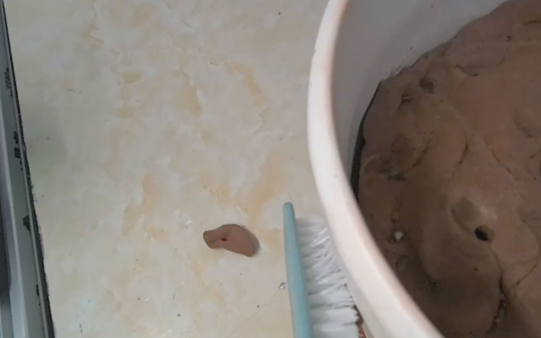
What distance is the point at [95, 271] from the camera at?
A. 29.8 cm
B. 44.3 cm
A
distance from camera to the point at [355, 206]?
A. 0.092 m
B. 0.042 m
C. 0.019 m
A
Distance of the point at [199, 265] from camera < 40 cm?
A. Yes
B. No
A
